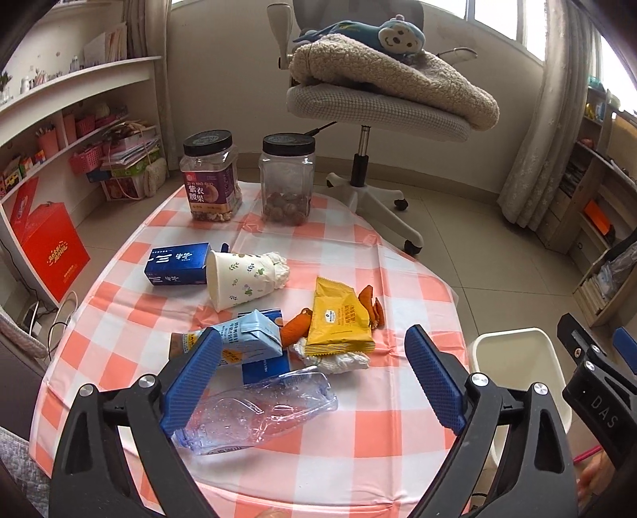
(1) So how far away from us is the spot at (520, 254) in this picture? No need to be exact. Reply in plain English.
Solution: The estimated depth of the spot at (520, 254) from the camera is 36 inches.
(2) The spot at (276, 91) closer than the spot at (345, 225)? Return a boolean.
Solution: false
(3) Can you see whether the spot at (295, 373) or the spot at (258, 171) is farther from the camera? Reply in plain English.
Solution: Comparing the spot at (258, 171) and the spot at (295, 373), the more distant object is the spot at (258, 171).
